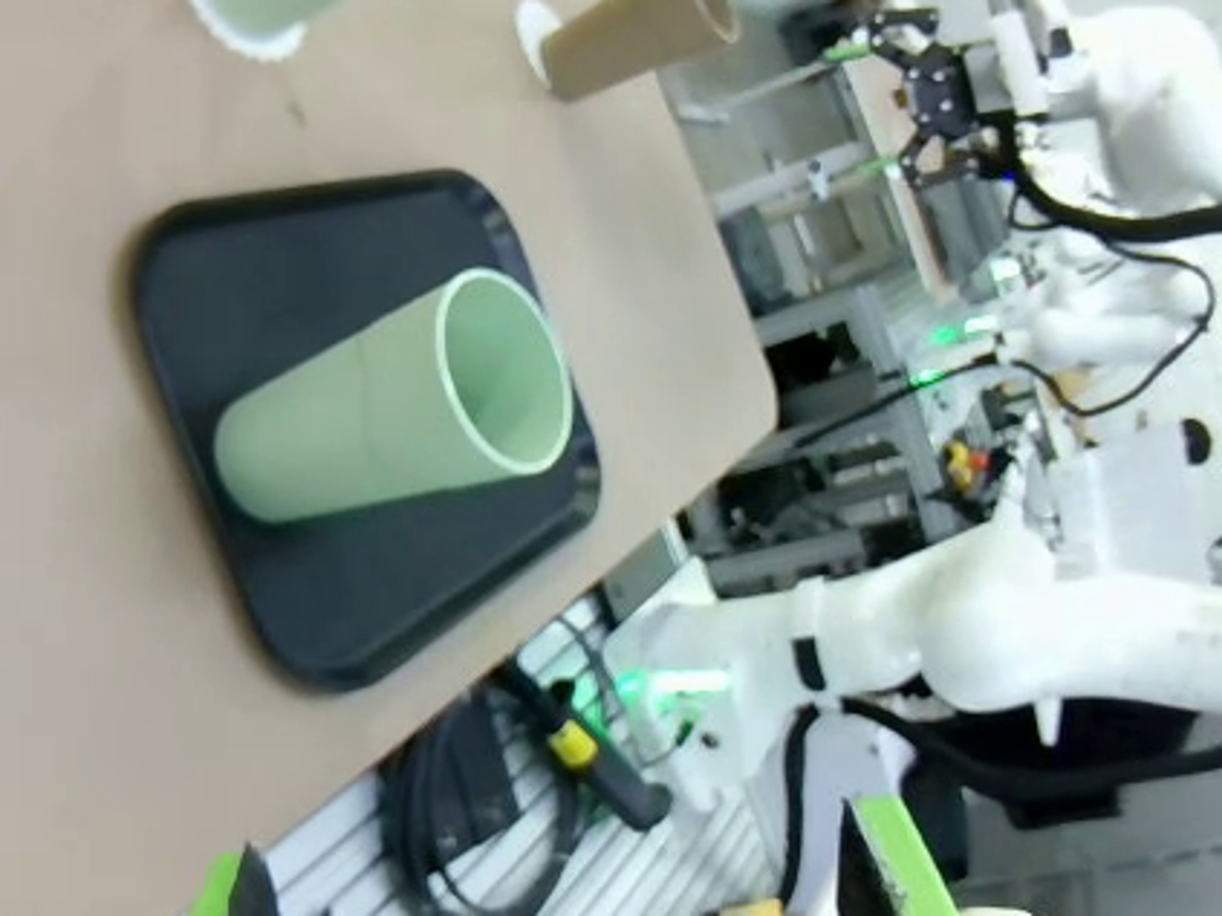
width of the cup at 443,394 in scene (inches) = 3
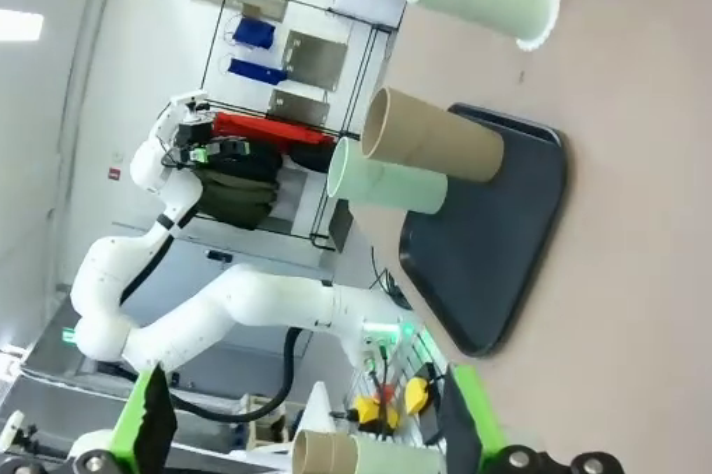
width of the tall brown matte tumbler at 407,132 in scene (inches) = 3
